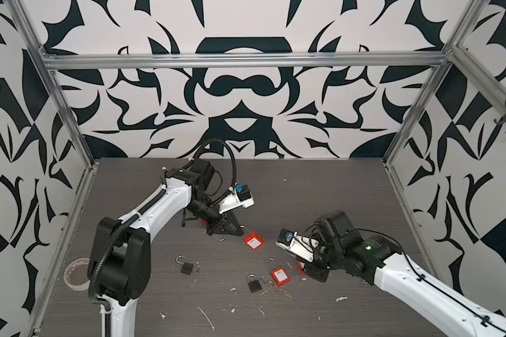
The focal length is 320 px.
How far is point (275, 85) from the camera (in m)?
1.058
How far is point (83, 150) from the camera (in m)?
1.211
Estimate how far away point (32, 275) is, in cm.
93.8
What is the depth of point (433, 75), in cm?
99.3
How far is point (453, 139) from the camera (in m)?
0.947
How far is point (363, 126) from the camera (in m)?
1.178
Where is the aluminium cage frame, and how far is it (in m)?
(446, 57), 0.939 m
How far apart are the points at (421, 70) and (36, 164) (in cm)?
124.7
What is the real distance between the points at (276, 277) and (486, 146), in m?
0.654
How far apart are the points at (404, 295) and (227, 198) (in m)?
0.427
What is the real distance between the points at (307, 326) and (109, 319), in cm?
52.2
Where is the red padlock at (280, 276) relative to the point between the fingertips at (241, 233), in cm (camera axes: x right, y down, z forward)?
11.5, 13.2, 5.4
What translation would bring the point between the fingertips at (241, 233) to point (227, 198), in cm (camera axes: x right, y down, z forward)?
-3.8, -9.8, -7.0
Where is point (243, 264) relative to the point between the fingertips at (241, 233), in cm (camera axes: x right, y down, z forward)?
1.1, 10.7, 9.9
